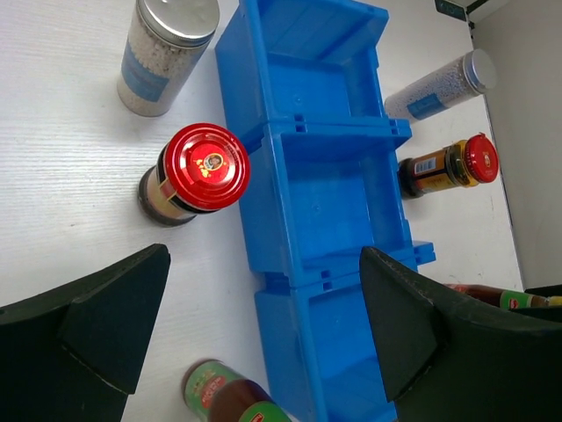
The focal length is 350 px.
**In the left-right direction, how far is the blue bin at [297, 59] from the fingers?
Options: left: 3 centimeters | right: 3 centimeters**
right: 3 centimeters

**How far away does the blue bin at [297, 59] sit from the point where this was shot?
Options: 89 centimeters | 49 centimeters**
49 centimeters

